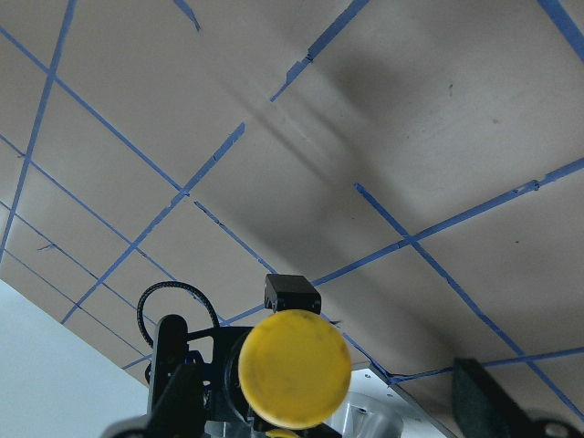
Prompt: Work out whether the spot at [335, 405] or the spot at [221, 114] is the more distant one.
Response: the spot at [221, 114]

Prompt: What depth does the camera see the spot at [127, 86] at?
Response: 21.4 inches

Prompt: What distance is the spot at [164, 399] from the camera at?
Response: 4.8 inches

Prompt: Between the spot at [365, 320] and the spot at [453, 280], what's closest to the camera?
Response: the spot at [453, 280]

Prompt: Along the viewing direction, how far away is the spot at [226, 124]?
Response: 20.5 inches

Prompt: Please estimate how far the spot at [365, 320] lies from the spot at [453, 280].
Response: 7.1 inches

